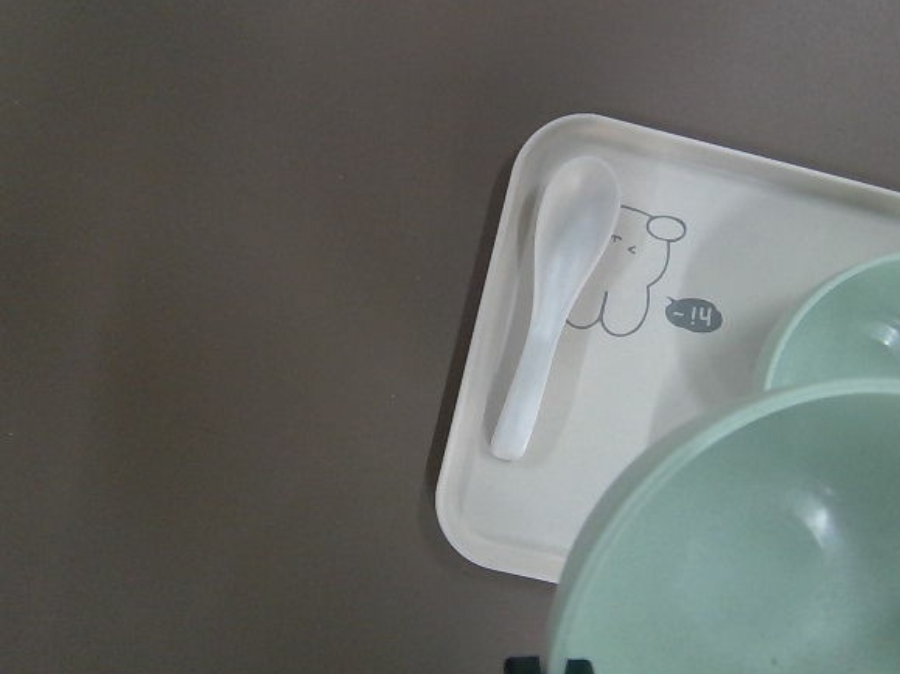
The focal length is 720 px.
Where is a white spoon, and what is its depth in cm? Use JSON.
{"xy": [582, 199], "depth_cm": 33.3}
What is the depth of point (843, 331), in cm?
33.7
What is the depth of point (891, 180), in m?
0.356
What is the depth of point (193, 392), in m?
0.346
